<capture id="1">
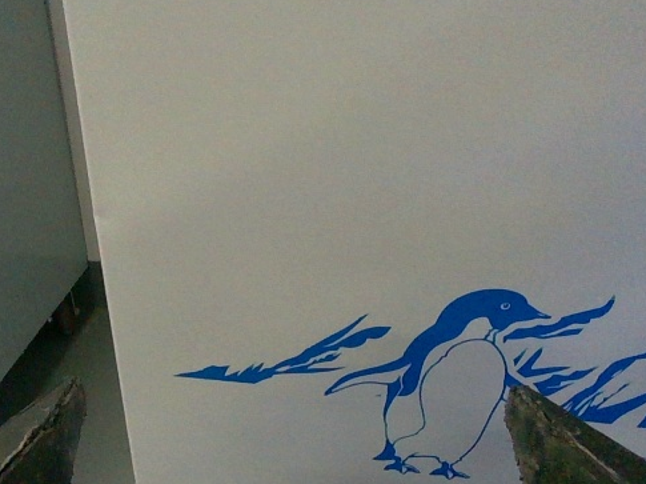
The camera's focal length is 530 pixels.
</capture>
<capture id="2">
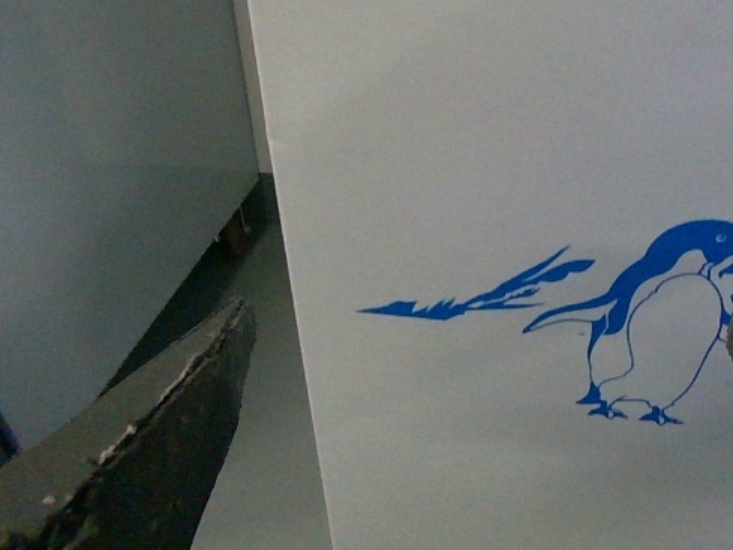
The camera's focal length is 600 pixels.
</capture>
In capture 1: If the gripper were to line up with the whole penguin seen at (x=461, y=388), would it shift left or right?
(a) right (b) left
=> a
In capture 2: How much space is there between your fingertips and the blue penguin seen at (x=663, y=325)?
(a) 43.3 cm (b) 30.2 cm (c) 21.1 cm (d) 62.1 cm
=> c
